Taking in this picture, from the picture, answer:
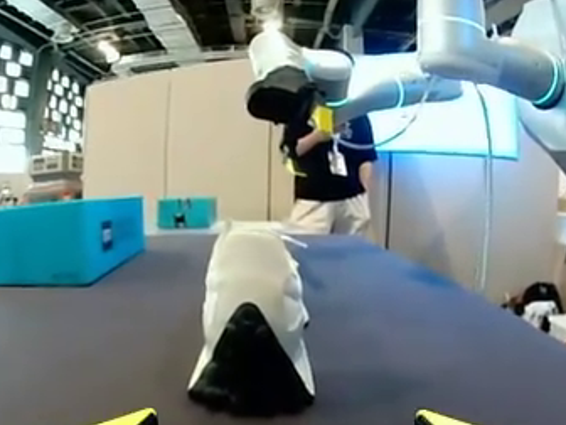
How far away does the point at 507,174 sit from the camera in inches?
93.39

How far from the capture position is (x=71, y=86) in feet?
19.741

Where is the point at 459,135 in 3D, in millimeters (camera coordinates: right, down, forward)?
(982, -473, 1825)

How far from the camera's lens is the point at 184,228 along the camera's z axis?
1.860m

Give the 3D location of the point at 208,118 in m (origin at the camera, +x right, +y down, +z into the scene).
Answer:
(-0.538, -0.694, 2.506)

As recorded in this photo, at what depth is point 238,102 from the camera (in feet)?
8.096

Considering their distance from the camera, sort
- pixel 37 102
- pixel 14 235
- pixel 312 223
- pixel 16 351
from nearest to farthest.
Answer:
pixel 16 351, pixel 14 235, pixel 312 223, pixel 37 102

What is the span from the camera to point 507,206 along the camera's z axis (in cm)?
238.7

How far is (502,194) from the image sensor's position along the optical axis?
7.834 feet

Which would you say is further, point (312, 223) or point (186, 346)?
point (312, 223)

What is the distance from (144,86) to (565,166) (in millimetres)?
2740

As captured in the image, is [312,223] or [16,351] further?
[312,223]

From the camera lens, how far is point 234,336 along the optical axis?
20.3cm

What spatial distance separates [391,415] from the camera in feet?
0.681

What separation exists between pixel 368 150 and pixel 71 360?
1875 millimetres

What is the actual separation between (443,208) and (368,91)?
1905mm

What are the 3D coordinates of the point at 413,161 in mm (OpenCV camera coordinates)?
(914, -390, 2402)

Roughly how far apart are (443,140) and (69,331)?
200.7cm

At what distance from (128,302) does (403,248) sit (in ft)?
7.480

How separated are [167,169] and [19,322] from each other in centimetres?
234.1

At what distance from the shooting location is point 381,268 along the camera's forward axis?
699 millimetres

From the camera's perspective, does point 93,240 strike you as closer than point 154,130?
Yes

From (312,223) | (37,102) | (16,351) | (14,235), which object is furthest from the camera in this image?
(37,102)
